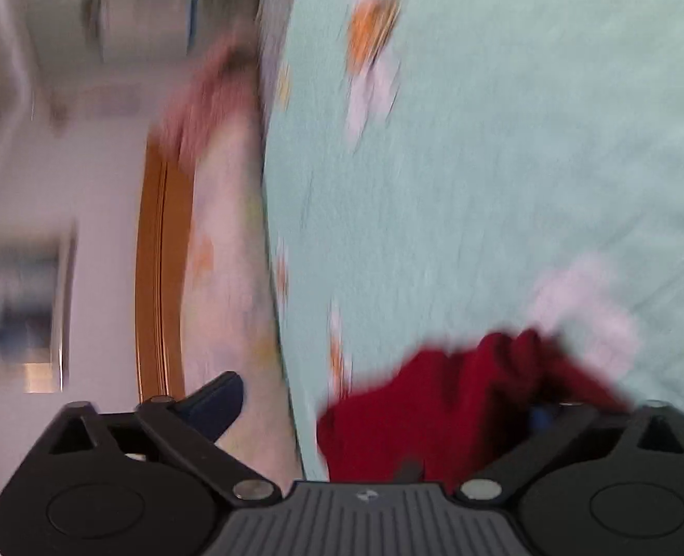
How far back from the lens is the spot at (324, 110)? (Unit: inches) Leave out the unit. Answer: 14
What distance separates the spot at (303, 75) from the camera? (Unit: inches) Leave out the unit. Answer: 17
Depth check: which is nearer the camera, the spot at (166, 321) or the spot at (593, 159)? Answer: spot at (593, 159)
Which of these two is further from the camera: the spot at (312, 128), the spot at (245, 445)? Answer: spot at (245, 445)
So is the spot at (620, 34) further from the camera than 1 inch, would you say? Return a boolean. Answer: True
What's the 3D distance the spot at (245, 445) to the spot at (166, 321)? (Unit: inches) Leave out the unit. Answer: 32
Estimate how far the spot at (312, 128) lies from the spot at (593, 159) in the physical scene. (Unit: inches) Leave out the unit. Answer: 14
